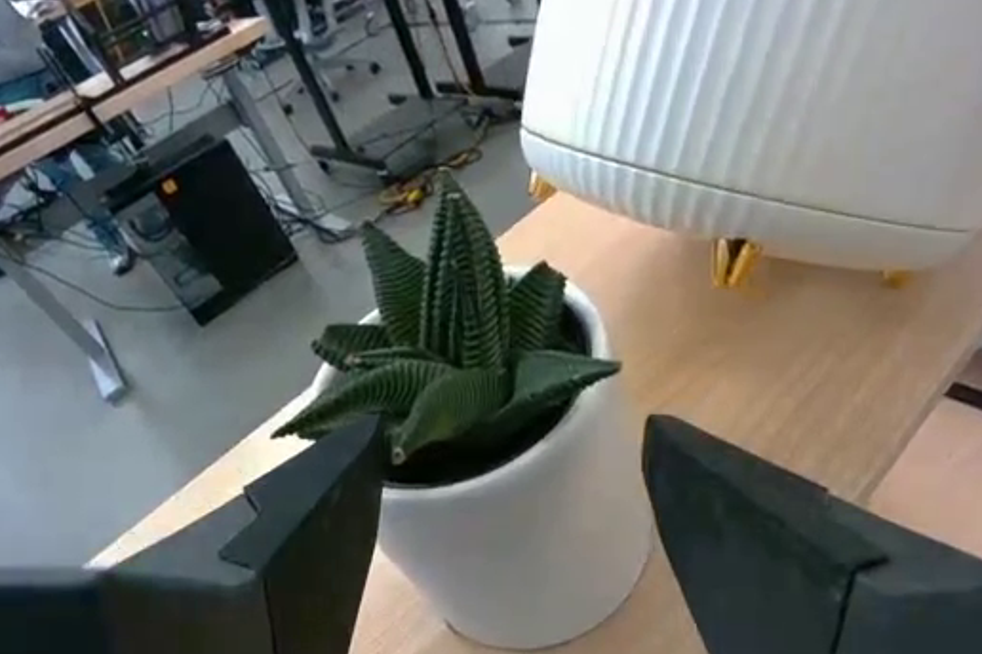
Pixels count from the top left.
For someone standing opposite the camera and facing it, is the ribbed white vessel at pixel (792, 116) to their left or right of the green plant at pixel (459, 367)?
left
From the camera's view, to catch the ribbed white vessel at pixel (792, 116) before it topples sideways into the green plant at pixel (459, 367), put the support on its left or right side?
left
